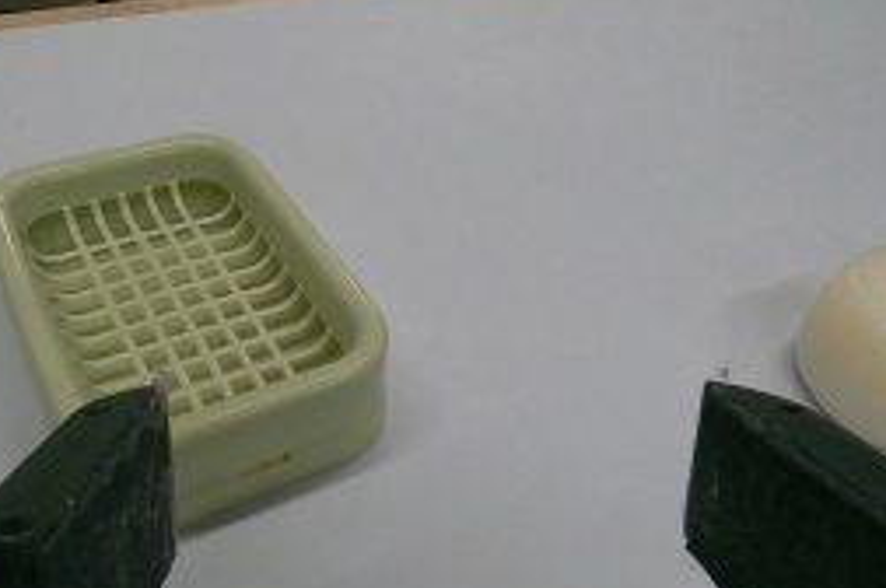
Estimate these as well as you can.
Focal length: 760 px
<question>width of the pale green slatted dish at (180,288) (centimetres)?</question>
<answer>8.2 centimetres.</answer>
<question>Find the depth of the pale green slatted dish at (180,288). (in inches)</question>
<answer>8.7 inches.</answer>
